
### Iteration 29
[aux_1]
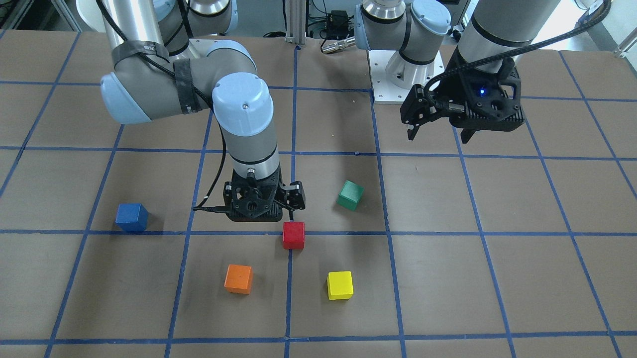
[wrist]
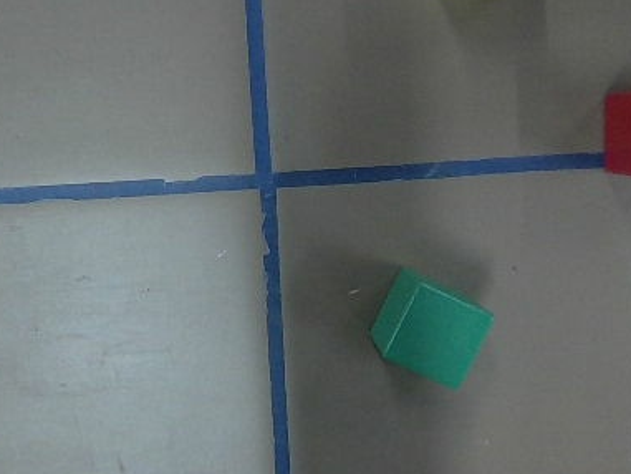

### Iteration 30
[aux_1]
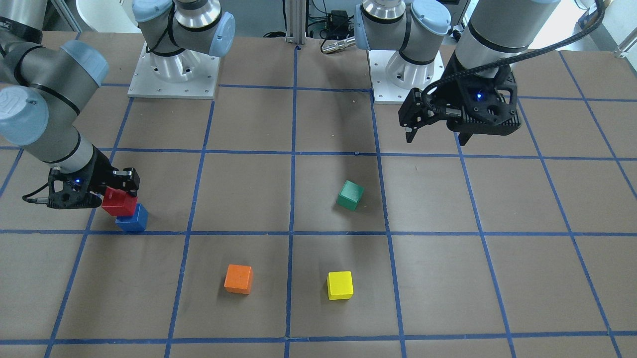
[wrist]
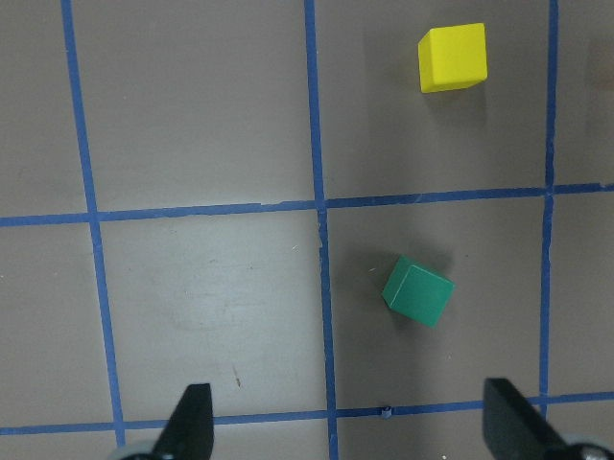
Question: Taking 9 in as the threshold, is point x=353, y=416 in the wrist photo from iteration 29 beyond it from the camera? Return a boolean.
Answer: true

